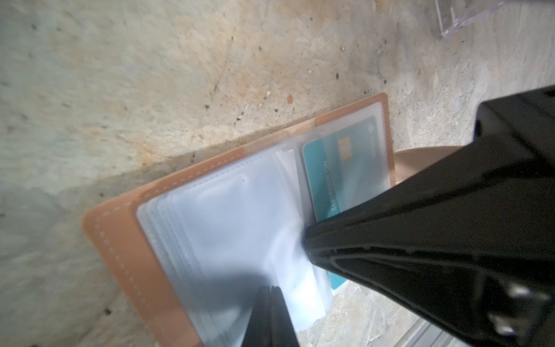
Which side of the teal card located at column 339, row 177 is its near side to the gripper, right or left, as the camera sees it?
left

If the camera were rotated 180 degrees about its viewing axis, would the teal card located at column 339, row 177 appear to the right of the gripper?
no

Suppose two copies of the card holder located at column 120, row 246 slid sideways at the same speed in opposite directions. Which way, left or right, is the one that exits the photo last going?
right

